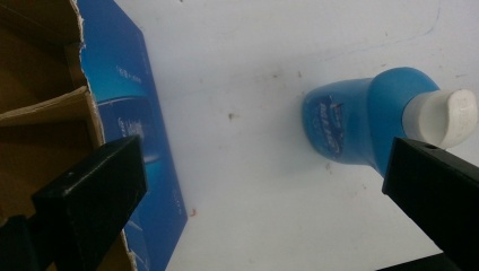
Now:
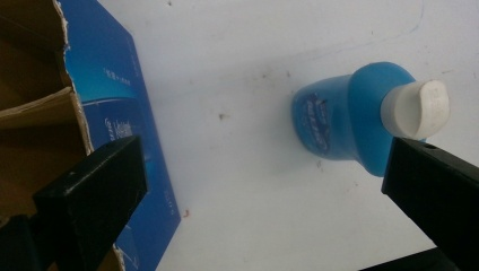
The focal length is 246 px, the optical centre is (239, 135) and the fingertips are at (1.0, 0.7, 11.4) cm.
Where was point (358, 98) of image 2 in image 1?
[378, 104]
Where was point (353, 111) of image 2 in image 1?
[372, 117]
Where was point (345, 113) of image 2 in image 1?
[363, 118]
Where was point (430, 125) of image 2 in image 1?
[456, 136]
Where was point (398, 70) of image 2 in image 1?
[421, 77]
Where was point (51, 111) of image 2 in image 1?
[64, 110]
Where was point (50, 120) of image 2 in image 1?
[61, 117]
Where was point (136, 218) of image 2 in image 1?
[145, 218]
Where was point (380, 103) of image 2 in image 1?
[402, 110]
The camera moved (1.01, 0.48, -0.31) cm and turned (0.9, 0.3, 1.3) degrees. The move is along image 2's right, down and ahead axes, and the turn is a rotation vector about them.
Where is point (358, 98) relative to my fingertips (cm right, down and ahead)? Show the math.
In image 1: (378, 104)
Lens distortion: small
Corrected for the turn = (378, 104) rotated by (-0.9, -0.3, -1.3) degrees = (375, 105)
Disparity in x = 375 - 358 = 17 px
Pixels from centre = 375 - 239 = 136 px
Depth = (focal length * move right - pixels from centre * move ahead) / disparity = (246 * 1.01 - 136 * (-0.31)) / 17 = (248.46 - (-42.16)) / 17 = 290.62 / 17 = 17.1 cm
Right of the camera = (x - centre x) * depth / focal length = (358 - 239) * 17.1 / 246 = 8.3 cm
Down from the camera = (y - centre y) * depth / focal length = (98 - 135) * 17.1 / 246 = -2.6 cm
Offset = (right, down, depth) - fingertips = (8.3, -2.6, 17.1) - (1.0, 0.7, 11.4) = (7.3, -3.3, 5.7) cm
Would the fingertips close on that exact spot? no
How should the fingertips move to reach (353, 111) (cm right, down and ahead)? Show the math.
In image 1: (372, 117)
Lens distortion: small
Corrected for the turn = (372, 117) rotated by (-0.9, -0.3, -1.3) degrees = (370, 118)
Disparity in x = 370 - 353 = 17 px
Pixels from centre = 370 - 239 = 131 px
Depth = (focal length * move right - pixels from centre * move ahead) / disparity = (246 * 1.01 - 131 * (-0.31)) / 17 = (248.46 - (-40.61)) / 17 = 289.07 / 17 = 17.0 cm
Right of the camera = (x - centre x) * depth / focal length = (353 - 239) * 17.0 / 246 = 7.9 cm
Down from the camera = (y - centre y) * depth / focal length = (111 - 135) * 17.0 / 246 = -1.7 cm
Offset = (right, down, depth) - fingertips = (7.9, -1.7, 17.0) - (1.0, 0.7, 11.4) = (6.9, -2.4, 5.6) cm
Would the fingertips close on that exact spot? no
